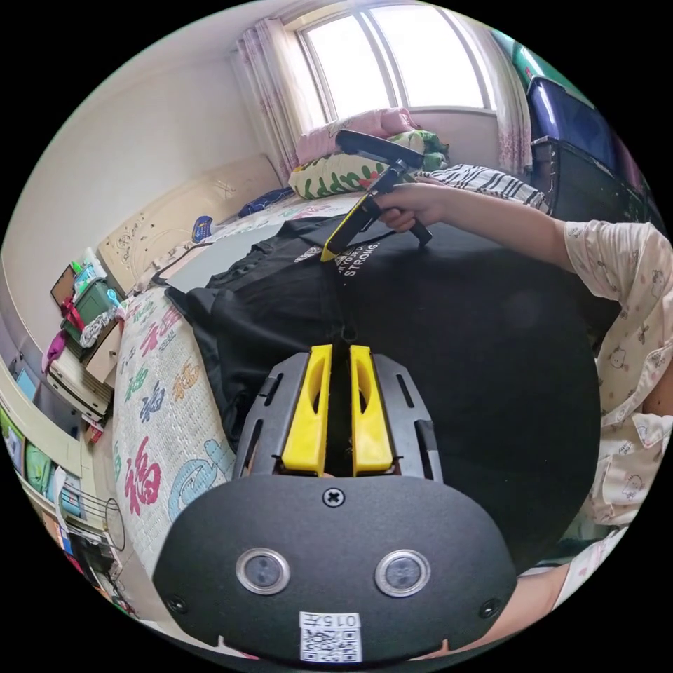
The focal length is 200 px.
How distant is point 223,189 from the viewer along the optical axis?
2.176 m

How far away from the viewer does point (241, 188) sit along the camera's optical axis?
2.357 metres

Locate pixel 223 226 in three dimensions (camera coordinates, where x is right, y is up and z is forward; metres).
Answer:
(-1.580, 1.579, 2.151)

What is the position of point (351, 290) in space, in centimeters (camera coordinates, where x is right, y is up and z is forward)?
(2.5, 10.5, 39.2)

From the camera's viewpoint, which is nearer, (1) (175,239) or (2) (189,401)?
(2) (189,401)

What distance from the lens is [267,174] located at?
8.187ft

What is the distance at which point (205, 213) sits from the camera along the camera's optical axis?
7.047 ft

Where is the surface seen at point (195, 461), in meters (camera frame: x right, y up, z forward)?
(-0.249, -0.207, 0.252)

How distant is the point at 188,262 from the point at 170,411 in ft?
5.431

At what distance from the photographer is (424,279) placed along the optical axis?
13.84 inches

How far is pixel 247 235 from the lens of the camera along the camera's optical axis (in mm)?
1130

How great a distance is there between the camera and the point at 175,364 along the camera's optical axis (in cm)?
43.5

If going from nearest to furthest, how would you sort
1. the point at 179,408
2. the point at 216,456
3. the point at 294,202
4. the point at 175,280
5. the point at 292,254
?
the point at 216,456, the point at 179,408, the point at 292,254, the point at 175,280, the point at 294,202

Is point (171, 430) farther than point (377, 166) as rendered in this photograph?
No

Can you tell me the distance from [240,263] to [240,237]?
74.8cm

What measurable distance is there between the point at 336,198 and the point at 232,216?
2.136 m

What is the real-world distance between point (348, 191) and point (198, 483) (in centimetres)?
201.5

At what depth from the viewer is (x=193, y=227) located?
6.842ft

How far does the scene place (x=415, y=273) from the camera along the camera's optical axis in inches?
14.56

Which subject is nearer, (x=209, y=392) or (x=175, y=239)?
(x=209, y=392)

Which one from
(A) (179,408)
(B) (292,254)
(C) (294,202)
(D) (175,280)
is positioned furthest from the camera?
(C) (294,202)

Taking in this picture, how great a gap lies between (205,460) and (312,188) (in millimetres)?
2187

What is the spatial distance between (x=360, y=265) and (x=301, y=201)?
6.094 feet
